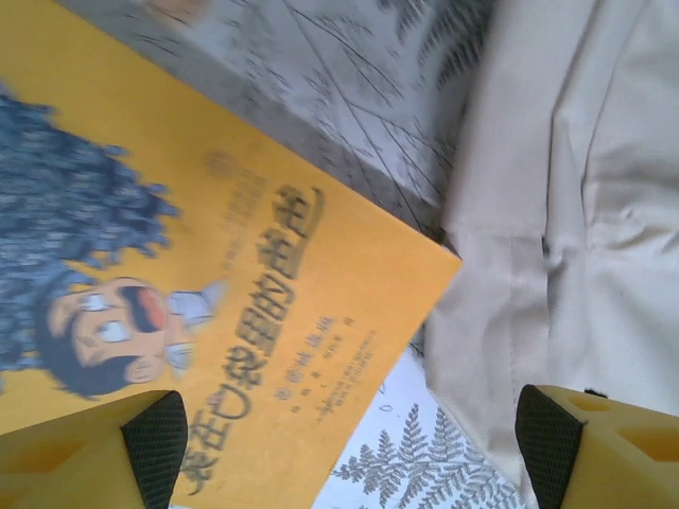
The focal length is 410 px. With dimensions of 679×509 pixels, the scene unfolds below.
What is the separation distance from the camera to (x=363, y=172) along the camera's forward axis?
0.588 feet

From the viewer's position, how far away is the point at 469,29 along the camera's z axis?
0.18 metres

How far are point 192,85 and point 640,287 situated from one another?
23.1 cm

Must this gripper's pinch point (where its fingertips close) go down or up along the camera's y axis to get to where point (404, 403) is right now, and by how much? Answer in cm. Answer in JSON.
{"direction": "down", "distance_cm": 4.1}

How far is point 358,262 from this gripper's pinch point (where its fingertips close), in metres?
0.08

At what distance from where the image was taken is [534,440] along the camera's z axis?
8.7 cm

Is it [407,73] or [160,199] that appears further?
[407,73]

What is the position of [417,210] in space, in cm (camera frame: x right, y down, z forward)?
(3.4, -2.1, 19.0)

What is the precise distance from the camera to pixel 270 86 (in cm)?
16.1

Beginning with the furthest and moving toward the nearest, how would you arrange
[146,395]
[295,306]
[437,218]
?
[437,218], [295,306], [146,395]

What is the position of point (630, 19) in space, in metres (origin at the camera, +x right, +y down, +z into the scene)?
(0.126, -0.103, 0.179)

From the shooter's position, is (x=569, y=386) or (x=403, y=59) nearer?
(x=403, y=59)

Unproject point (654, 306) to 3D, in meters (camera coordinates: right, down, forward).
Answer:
(0.166, 0.028, 0.219)

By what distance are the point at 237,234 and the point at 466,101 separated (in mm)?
119

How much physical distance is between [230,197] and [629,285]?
0.653 feet

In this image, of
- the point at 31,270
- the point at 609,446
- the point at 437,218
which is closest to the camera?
the point at 609,446

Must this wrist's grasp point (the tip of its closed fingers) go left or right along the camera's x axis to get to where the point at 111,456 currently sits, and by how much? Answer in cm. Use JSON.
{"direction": "left", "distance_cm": 4.0}

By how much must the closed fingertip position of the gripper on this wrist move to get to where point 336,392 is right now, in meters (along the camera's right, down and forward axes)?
(-0.004, 0.024, 0.082)

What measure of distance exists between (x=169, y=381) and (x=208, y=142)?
0.09m

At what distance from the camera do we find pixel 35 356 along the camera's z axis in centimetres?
13.4

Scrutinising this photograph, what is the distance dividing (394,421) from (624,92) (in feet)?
0.63

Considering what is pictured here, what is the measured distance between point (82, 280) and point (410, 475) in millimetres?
186

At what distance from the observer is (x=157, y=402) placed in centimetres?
8.3

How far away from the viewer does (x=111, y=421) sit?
0.07m

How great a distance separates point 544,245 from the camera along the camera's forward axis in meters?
0.19

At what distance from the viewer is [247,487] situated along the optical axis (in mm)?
172

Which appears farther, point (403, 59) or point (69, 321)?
point (403, 59)
